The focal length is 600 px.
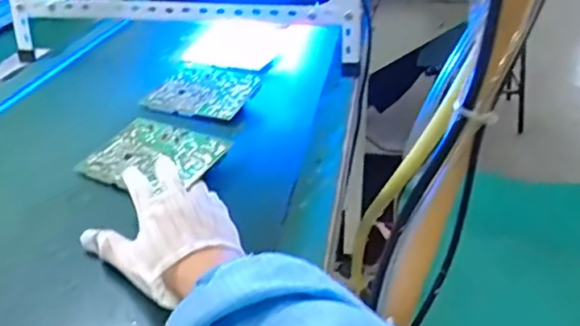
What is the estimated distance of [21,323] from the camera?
0.427 metres

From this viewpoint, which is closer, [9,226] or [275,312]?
[275,312]

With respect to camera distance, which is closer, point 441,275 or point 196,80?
point 441,275

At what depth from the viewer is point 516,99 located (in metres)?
2.447

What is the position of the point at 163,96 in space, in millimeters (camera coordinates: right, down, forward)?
(-163, -86, 776)

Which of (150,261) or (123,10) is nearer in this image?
(150,261)

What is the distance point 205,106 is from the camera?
748 mm

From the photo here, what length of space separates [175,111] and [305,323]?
481 millimetres

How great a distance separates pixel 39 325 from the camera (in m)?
0.424

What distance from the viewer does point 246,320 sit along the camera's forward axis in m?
0.351

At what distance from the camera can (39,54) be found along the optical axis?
0.927m

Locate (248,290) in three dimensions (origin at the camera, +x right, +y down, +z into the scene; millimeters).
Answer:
(-24, 73, 343)

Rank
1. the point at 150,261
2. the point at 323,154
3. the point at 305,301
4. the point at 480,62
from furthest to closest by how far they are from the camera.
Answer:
1. the point at 323,154
2. the point at 150,261
3. the point at 305,301
4. the point at 480,62

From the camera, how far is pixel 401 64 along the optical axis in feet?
4.594

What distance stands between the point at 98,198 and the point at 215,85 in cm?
26.9

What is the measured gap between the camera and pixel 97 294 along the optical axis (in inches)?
17.88

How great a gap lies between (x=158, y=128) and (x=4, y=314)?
27.3 cm

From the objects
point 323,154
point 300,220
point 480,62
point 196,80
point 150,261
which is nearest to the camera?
point 480,62

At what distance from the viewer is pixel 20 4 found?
0.863 meters

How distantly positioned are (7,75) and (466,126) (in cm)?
75.9

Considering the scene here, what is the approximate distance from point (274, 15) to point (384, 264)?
1.785ft

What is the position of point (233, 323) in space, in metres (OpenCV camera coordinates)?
(-0.034, 0.095, 0.355)

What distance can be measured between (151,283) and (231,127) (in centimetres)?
32.4
